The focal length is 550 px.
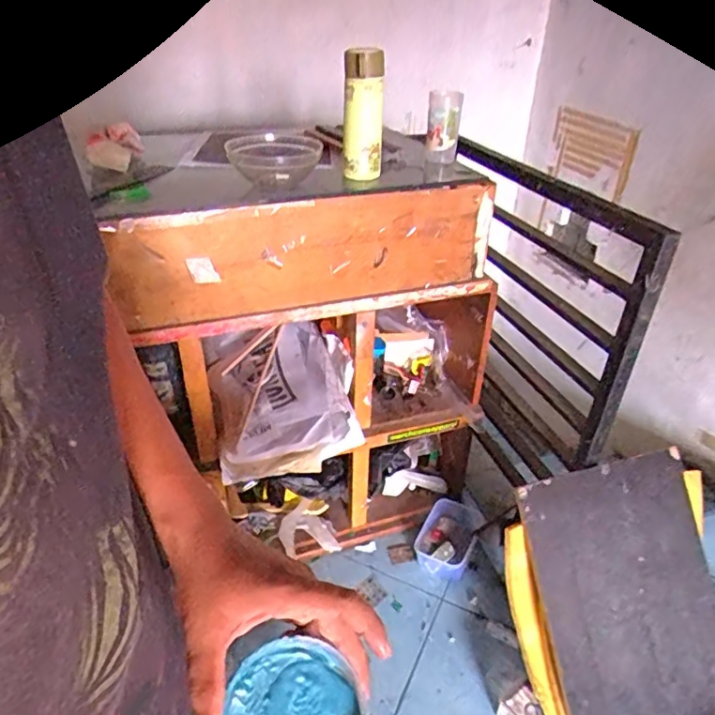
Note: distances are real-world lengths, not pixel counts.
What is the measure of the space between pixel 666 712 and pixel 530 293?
88.9cm

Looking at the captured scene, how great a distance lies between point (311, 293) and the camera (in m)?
1.042

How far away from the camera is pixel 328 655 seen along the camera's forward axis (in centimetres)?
36.0

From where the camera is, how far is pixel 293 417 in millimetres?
1243

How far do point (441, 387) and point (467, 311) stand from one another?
0.747ft

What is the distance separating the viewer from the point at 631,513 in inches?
44.81

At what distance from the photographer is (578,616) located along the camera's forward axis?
42.63 inches

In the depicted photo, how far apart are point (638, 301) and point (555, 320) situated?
22.2 cm

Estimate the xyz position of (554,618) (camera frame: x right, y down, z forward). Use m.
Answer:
(0.395, 0.526, 1.109)

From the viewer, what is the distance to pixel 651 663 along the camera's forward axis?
3.614 feet

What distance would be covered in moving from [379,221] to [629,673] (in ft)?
3.325

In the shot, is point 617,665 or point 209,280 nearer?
point 209,280

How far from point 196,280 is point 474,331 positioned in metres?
0.684

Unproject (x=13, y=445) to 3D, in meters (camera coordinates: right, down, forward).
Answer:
(-0.145, 0.037, 0.233)

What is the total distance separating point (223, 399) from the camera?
4.182 feet

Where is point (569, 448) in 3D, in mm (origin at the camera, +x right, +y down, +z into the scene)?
(476, 206, 1240)

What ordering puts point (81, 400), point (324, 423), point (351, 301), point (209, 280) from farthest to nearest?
point (324, 423) → point (351, 301) → point (209, 280) → point (81, 400)

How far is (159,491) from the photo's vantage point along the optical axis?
0.377 metres

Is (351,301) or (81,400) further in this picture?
(351,301)

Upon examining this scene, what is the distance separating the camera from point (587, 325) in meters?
1.094

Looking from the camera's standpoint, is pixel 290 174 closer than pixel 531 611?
Yes

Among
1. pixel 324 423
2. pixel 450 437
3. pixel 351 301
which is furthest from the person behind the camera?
pixel 450 437

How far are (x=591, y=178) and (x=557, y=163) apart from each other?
0.713 feet
